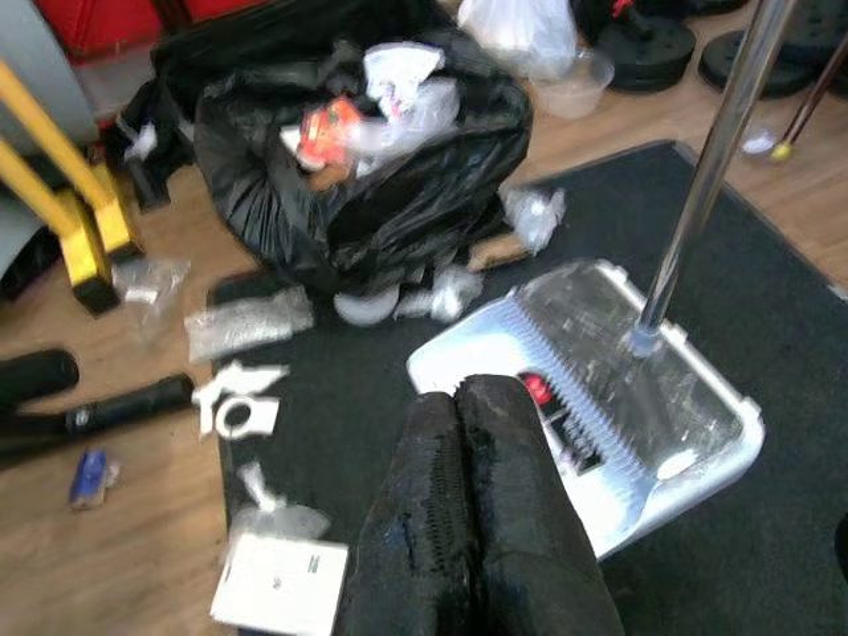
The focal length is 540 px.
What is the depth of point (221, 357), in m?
0.856
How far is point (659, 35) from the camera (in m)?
1.127
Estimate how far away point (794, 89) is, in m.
1.068
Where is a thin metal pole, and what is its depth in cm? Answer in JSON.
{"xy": [758, 52], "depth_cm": 30.8}
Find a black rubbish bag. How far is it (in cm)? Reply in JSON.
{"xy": [358, 237], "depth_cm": 80.6}
